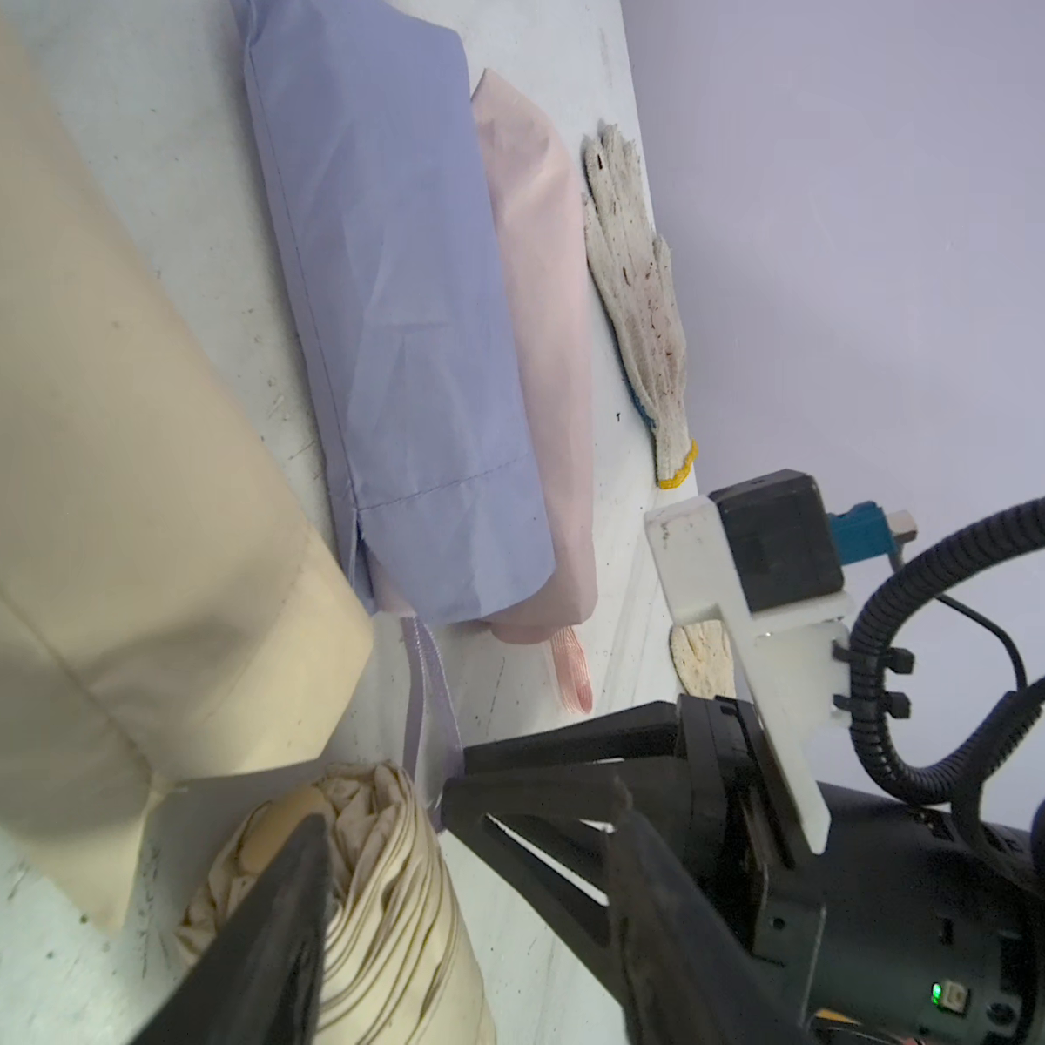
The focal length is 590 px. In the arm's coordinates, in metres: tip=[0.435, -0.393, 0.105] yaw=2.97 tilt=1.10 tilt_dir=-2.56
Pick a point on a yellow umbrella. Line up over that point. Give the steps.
Yellow umbrella: pixel (384, 903)
Going straight down, the gripper lands at: (209, 779)
Gap right in the picture ≈ 0.026 m
Gap up in the picture ≈ -0.026 m
Picture right, in the arm's axes = (cos(yaw), sin(yaw)) = (cos(2.97), sin(2.97)) = (-0.985, 0.171)
Picture up, in the arm's axes = (-sin(yaw), cos(yaw)) = (-0.171, -0.985)
Move = gap right × picture right + gap up × picture up = 0.026 × (-0.985, 0.171) + (-0.026) × (-0.171, -0.985) = (-0.021, 0.030) m
Goal = tip + move = (0.435, -0.393) + (-0.021, 0.030) = (0.414, -0.363) m
Length of the move = √((-0.021)² + 0.030²) = 0.037 m
Already lined up (within 0.02 m)? 0.037 ≥ 0.02, so no
